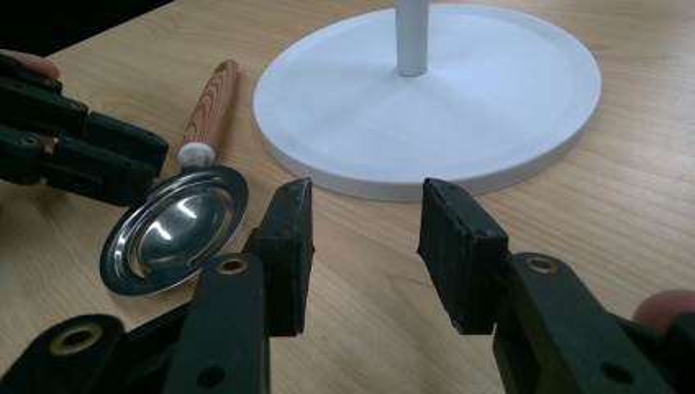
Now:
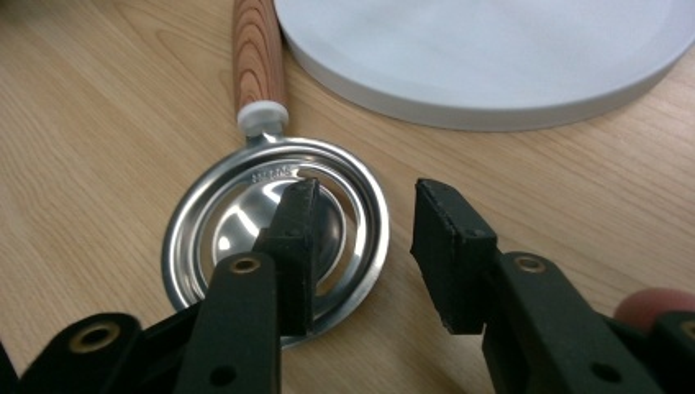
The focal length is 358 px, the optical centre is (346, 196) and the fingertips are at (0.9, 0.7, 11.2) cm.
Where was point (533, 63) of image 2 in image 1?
[464, 142]
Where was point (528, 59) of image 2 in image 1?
[460, 139]
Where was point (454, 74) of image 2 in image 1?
[399, 156]
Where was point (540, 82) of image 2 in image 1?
[469, 157]
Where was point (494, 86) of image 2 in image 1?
[431, 163]
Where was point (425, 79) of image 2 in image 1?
[374, 161]
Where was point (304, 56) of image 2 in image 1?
[273, 148]
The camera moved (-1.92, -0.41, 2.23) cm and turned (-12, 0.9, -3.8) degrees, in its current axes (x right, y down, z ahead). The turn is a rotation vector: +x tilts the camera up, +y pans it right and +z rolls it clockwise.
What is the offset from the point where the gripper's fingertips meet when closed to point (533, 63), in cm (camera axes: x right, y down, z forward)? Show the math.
Match in image 1: (464, 142)
Lens distortion: small
With the camera's turn undone = (464, 142) rotated by (12, -0.9, 3.8) degrees = (470, 71)
Parallax in x = 470 - 533 = -63 px
Pixels from centre = 470 - 346 = 124 px
Depth = (focal length * move right - pixels from centre * move ahead) / parallax = (358 * (-1.92) - 124 * 2.23) / (-63) = (-687.36 - 276.52) / (-63) = -963.88 / (-63) = 15.3 cm
Right of the camera ~ 8.1 cm
Down from the camera ~ -5.8 cm
From the fingertips = (right, down, depth) - fingertips = (8.1, -5.8, 15.3) - (0.9, 0.7, 11.2) = (7.2, -6.5, 4.1) cm
Between the fingers? no
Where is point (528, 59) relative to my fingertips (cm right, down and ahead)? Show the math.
Match in image 1: (460, 139)
Lens distortion: small
With the camera's turn undone = (460, 139) rotated by (12, -0.9, 3.8) degrees = (466, 67)
Parallax in x = 466 - 528 = -62 px
Pixels from centre = 466 - 346 = 120 px
Depth = (focal length * move right - pixels from centre * move ahead) / parallax = (358 * (-1.92) - 120 * 2.23) / (-62) = (-687.36 - 267.6) / (-62) = -954.96 / (-62) = 15.4 cm
Right of the camera = (x - centre x) * depth / focal length = (528 - 346) * 15.4 / 358 = 7.8 cm
Down from the camera = (y - centre y) * depth / focal length = (59 - 196) * 15.4 / 358 = -5.9 cm
From the fingertips = (right, down, depth) - fingertips = (7.8, -5.9, 15.4) - (0.9, 0.7, 11.2) = (6.9, -6.6, 4.2) cm
Between the fingers? no
